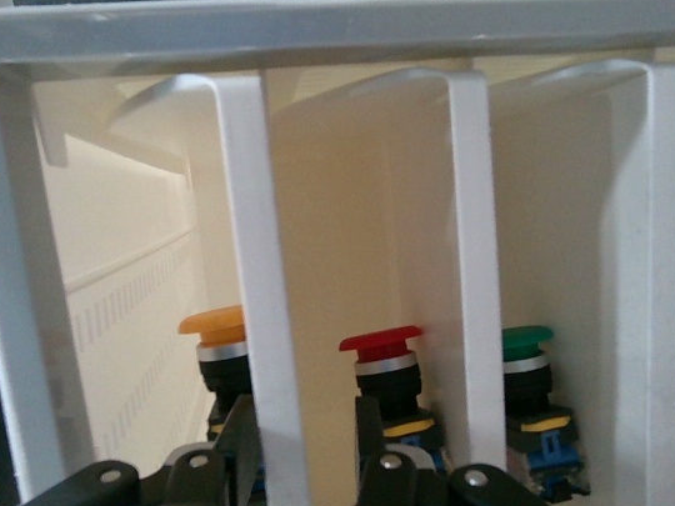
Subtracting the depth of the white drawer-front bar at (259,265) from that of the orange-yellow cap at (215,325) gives 6.0 cm.
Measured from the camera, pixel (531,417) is 22.6 cm away.
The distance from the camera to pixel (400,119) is 20.3 cm.
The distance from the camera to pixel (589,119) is 18.9 cm.
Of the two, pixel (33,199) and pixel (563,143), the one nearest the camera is pixel (33,199).
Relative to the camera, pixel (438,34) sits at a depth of 13.3 cm.
